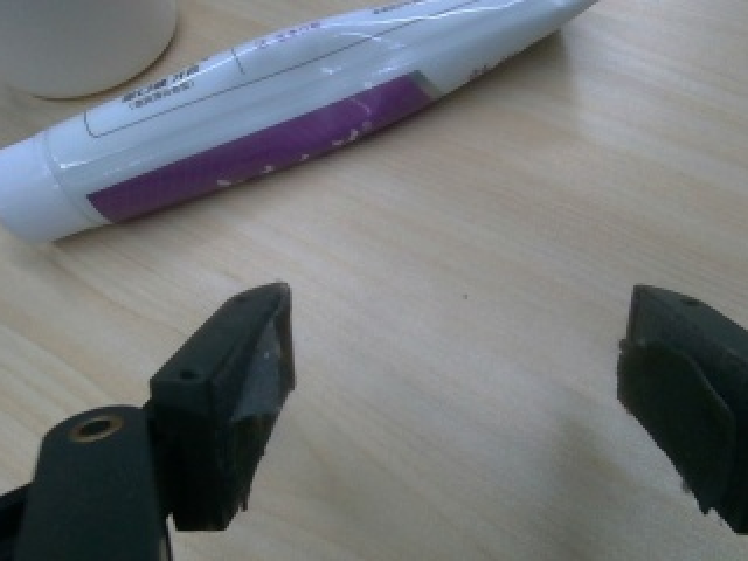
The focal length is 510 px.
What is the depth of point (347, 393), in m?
0.128
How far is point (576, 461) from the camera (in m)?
0.118
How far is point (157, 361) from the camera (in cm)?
13.4
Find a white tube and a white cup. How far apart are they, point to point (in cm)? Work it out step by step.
White tube: pixel (279, 99), depth ~ 14.7 cm
White cup: pixel (61, 47), depth ~ 16.5 cm
Difference in the image plane ~ 7.9 cm
Depth difference = 16.5 - 14.7 = 1.8 cm
Total distance = sqrt(difference in the image plane**2 + depth difference**2) = sqrt(7.9**2 + 1.8**2) = 8.1 cm
